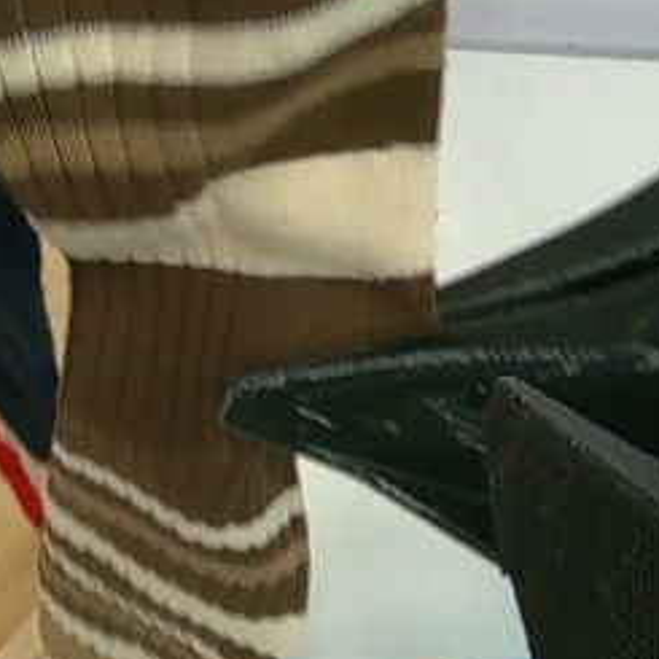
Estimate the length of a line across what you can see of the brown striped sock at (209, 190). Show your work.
Actual span ≈ 7.1 cm
Edge pixels: (12, 190), (434, 190)
Span in the image = 434 − 12 = 422 px
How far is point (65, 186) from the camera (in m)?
0.17
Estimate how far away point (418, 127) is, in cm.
17.1
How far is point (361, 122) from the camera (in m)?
0.17
